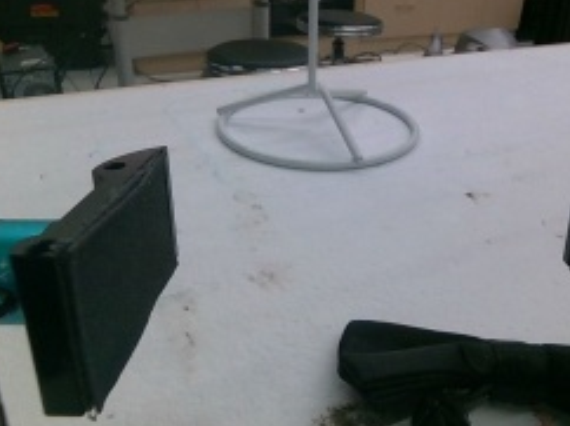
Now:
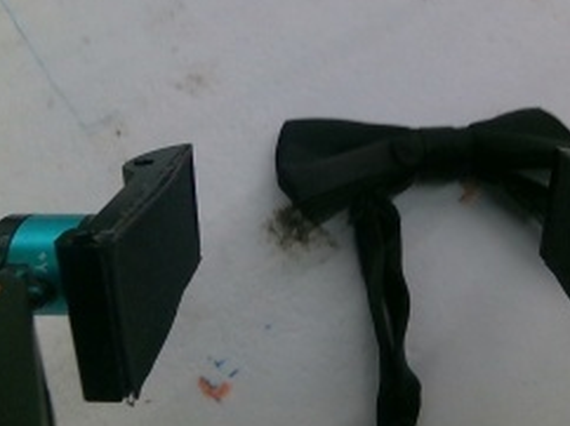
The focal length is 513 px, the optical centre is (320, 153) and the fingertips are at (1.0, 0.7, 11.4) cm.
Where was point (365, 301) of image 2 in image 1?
out of view
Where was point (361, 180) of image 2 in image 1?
[428, 372]
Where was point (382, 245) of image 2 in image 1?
out of view
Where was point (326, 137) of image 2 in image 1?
[391, 335]
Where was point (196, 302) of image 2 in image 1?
out of view
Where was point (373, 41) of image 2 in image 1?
[440, 268]
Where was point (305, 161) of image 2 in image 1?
[368, 351]
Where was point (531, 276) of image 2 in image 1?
out of view
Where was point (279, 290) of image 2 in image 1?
out of view
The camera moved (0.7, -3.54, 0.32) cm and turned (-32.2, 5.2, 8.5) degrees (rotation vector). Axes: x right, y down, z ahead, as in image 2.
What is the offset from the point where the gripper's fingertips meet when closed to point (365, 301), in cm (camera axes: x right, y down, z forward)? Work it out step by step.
In image 1: out of view, so can't triangulate
Depth by eye ≈ 15.0 cm
Right of the camera = (x - centre x) × depth / focal length = (365 - 320) × 15.0 / 513 = 1.3 cm
Down from the camera = (y - centre y) × depth / focal length = (301 - 153) × 15.0 / 513 = 4.3 cm
From the fingertips = (right, down, depth) - fingertips = (1.3, 4.3, 15.0) - (1.0, 0.7, 11.4) = (0.3, 3.6, 3.6) cm
Is that point where the fingertips would close? no
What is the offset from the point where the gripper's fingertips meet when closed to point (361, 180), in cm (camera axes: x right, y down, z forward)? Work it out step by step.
In image 1: (428, 372)
Lens distortion: small
Corrected for the turn = (428, 372) rotated by (32.2, -5.2, -8.5) degrees = (382, 57)
Parallax in y = 57 - 180 = -123 px
Pixels from centre = 57 - 153 = -96 px
Depth = (focal length × move down - pixels from centre × move ahead) / parallax = (513 × (-3.54) - (-96) × 0.32) / (-123) = (-1816.02 - (-30.72)) / (-123) = -1785.3 / (-123) = 14.5 cm
Right of the camera = (x - centre x) × depth / focal length = (361 - 320) × 14.5 / 513 = 1.2 cm
Down from the camera = (y - centre y) × depth / focal length = (180 - 153) × 14.5 / 513 = 0.8 cm
From the fingertips = (right, down, depth) - fingertips = (1.2, 0.8, 14.5) - (1.0, 0.7, 11.4) = (0.2, 0.1, 3.1) cm
Is that point where the fingertips would close? no
